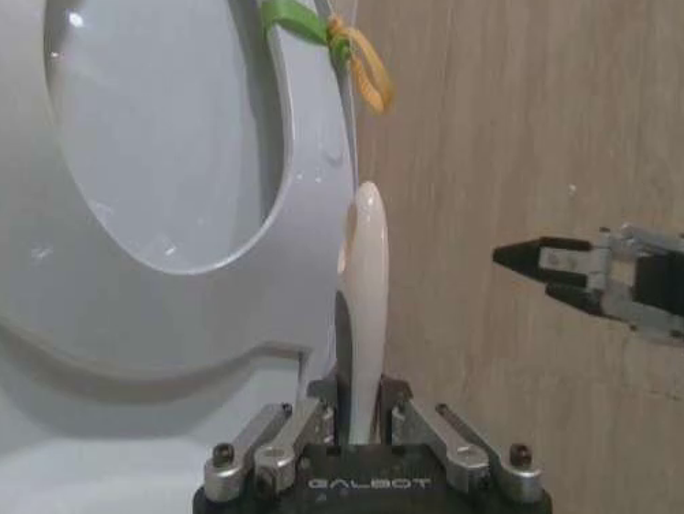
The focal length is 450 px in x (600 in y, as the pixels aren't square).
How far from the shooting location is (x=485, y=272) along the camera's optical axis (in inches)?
28.15

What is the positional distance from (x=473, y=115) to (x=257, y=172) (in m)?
0.472

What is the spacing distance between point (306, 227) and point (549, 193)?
438mm

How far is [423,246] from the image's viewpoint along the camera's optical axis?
80.4 cm

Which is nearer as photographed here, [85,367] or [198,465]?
[85,367]

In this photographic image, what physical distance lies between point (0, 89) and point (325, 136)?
267 mm

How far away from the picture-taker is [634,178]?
23.62 inches

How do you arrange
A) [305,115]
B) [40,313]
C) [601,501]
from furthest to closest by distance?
1. [601,501]
2. [305,115]
3. [40,313]

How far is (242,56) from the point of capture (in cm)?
48.2

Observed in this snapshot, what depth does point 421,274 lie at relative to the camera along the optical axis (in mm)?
796

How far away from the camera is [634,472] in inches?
21.89

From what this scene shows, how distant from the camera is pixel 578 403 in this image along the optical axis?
2.004 feet

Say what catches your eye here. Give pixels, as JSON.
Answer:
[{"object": "single toilet brush", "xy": [365, 290]}]

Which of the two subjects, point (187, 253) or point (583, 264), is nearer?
point (583, 264)

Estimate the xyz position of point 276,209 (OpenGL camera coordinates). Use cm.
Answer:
(-5.9, 3.2, -40.1)

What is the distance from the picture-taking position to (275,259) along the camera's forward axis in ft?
1.329

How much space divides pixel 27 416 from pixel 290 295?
21.5 cm

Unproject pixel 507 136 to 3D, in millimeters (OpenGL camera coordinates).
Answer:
(277, 152, -741)
